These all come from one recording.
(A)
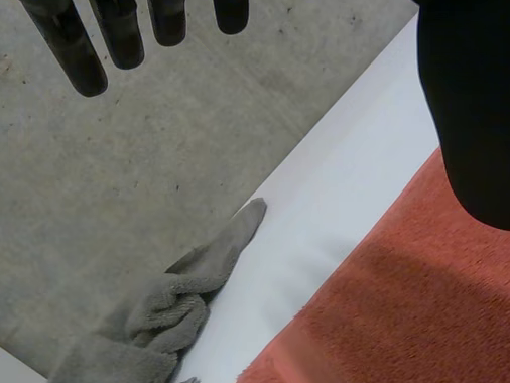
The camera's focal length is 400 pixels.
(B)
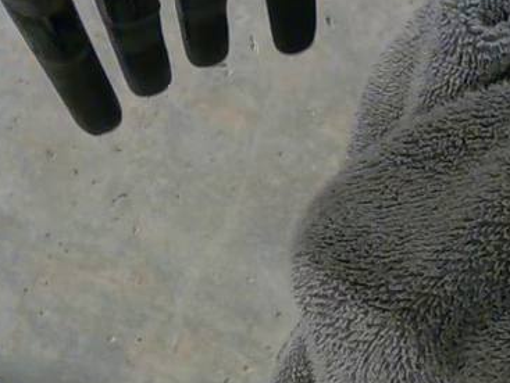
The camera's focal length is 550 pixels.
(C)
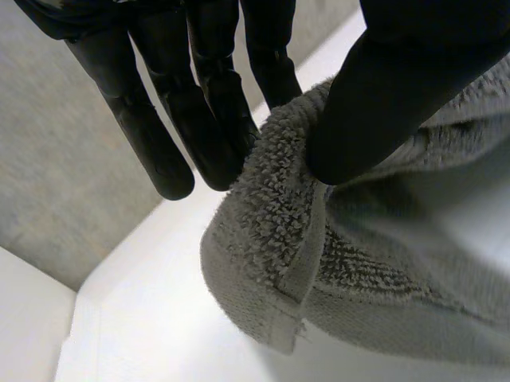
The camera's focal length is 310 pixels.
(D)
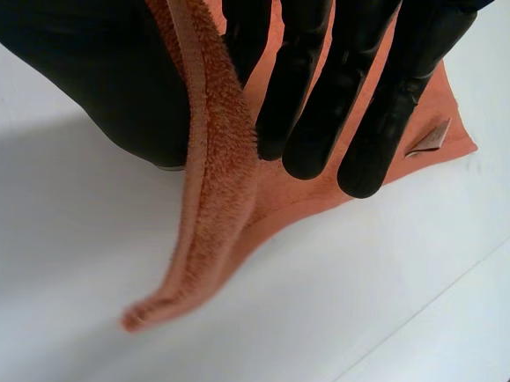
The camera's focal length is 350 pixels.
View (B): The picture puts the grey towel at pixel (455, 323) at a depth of twelve centimetres.
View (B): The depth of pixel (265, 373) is forty-three centimetres.
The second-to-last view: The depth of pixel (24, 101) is fifty centimetres.
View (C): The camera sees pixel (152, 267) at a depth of forty-three centimetres.
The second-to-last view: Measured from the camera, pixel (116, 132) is fifty-seven centimetres away.
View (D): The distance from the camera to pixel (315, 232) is twenty-six centimetres.
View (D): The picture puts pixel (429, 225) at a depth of thirty-two centimetres.
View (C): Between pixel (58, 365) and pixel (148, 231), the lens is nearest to pixel (58, 365).
